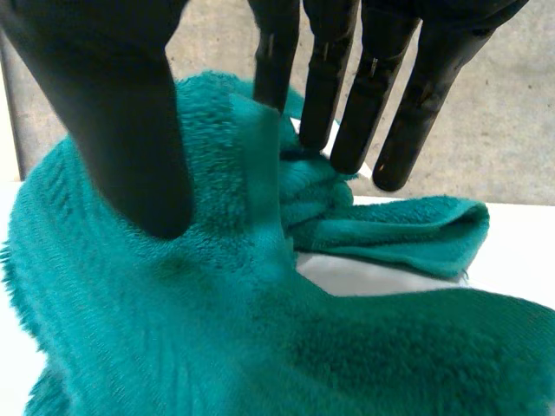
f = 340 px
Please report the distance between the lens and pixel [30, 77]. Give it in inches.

26.7 in

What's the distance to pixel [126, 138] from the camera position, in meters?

0.068 m

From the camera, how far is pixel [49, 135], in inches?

27.2 in

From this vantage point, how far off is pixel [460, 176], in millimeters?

434 mm

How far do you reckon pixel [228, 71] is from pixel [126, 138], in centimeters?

49.3 cm

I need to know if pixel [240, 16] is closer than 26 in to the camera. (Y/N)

Y

